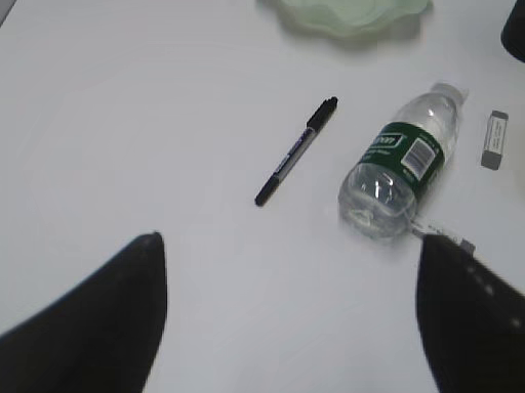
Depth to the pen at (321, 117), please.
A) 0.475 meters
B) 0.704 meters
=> A
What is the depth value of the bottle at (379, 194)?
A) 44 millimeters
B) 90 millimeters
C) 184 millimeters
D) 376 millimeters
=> D
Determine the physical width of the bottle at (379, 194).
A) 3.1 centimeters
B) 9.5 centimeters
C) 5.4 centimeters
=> C
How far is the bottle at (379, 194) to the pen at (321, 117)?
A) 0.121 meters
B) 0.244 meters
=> A
